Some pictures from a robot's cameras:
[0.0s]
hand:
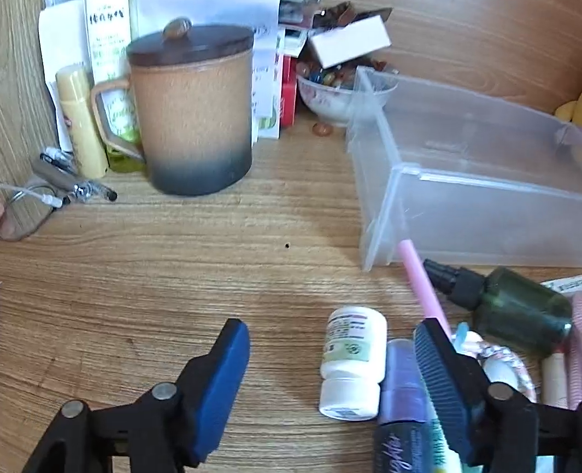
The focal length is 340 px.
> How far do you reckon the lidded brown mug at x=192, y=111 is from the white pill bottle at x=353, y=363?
Estimated: 17.0 centimetres.
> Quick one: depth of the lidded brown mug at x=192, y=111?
It's 19.5 centimetres away.
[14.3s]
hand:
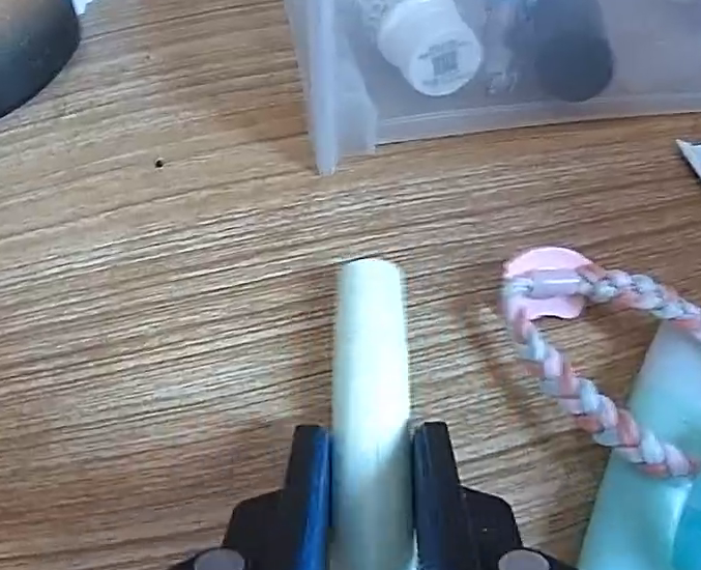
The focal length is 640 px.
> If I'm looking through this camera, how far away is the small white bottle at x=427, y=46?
Depth: 15.5 centimetres.
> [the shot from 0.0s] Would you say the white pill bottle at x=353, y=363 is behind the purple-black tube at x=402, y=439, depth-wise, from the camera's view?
yes
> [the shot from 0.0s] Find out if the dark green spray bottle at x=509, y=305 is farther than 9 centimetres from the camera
yes
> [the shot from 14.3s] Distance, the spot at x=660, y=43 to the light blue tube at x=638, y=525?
~14.2 centimetres
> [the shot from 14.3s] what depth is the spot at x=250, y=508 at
That's 9.6 centimetres.
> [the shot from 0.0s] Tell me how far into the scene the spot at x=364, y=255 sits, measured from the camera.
20.3 centimetres or so.
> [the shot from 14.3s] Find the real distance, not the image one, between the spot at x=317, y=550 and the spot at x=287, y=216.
They're about 10.3 centimetres apart.
